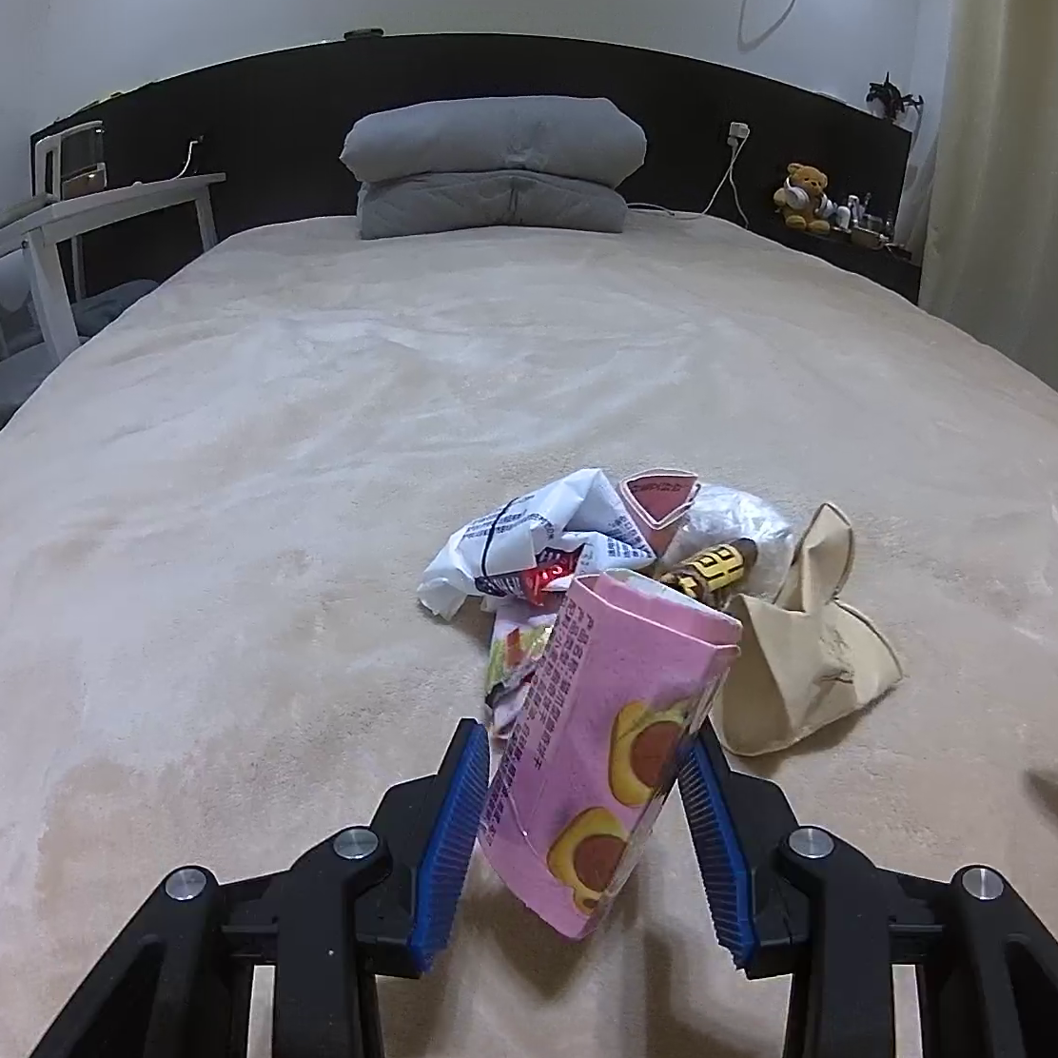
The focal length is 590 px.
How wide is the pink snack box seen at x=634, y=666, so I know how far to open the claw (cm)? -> 2.8 cm.
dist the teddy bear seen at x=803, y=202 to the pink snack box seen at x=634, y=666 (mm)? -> 2085 mm.
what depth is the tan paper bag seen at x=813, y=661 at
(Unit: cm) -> 15.9 cm.
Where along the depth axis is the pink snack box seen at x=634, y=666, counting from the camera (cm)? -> 8.9 cm.
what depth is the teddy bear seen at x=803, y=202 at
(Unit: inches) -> 61.1 in.
